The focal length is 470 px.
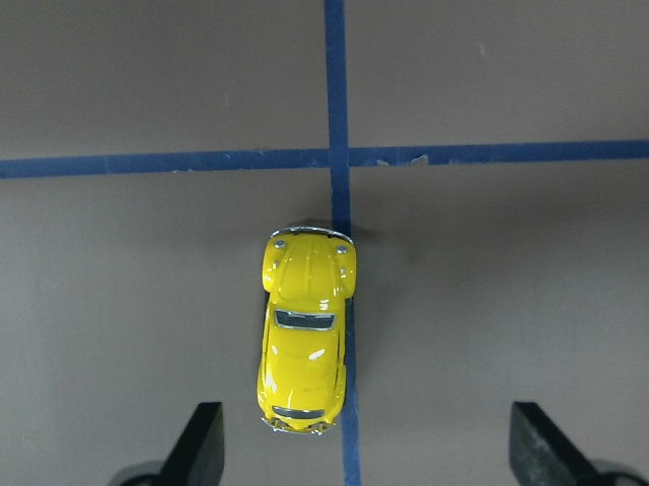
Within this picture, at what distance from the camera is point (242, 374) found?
267 millimetres

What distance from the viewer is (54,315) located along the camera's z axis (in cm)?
26.0

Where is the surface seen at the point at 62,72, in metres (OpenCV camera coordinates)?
(-0.133, -0.087, 0.236)

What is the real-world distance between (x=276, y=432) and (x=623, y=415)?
0.200m

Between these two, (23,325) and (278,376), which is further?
(23,325)

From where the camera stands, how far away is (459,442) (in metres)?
0.273

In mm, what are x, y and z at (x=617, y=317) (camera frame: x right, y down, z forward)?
(160, 40, 259)

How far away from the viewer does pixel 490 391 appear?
0.267 m

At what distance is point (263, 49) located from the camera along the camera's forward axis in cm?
23.4

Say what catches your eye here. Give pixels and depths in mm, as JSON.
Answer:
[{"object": "yellow beetle car", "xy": [305, 339], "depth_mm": 224}]

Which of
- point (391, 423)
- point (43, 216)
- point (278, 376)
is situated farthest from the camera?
point (391, 423)

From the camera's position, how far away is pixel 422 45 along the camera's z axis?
0.233 metres

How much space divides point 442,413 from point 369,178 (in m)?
0.141

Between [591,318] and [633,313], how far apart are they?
0.075 feet

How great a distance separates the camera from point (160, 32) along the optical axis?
0.763 feet

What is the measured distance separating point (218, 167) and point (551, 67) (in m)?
0.175

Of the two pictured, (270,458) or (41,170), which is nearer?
(41,170)

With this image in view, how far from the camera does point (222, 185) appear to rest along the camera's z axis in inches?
9.70
